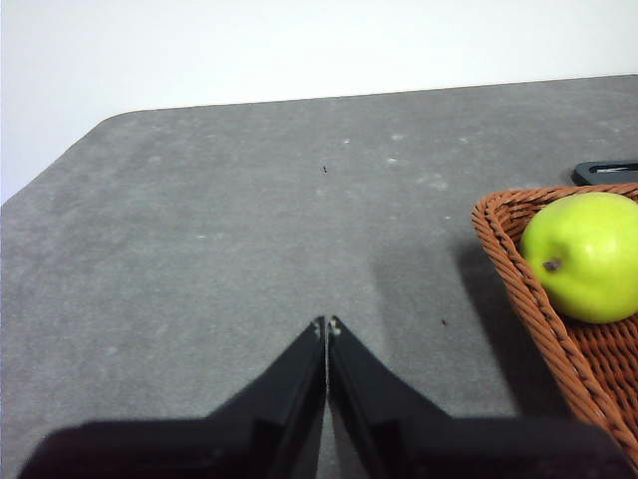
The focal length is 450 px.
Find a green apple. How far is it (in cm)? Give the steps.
Location: (586, 254)
Endpoints: (579, 194), (579, 319)
Apparent size = 319 - 194 = 125 px
Physical size: about 7.0 cm
Distance = focal length * physical size / apparent size = 450 * 7.0 / 125 = 25.2 cm
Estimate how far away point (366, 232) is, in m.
0.395
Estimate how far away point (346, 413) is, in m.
0.094
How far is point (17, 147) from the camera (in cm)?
76.0
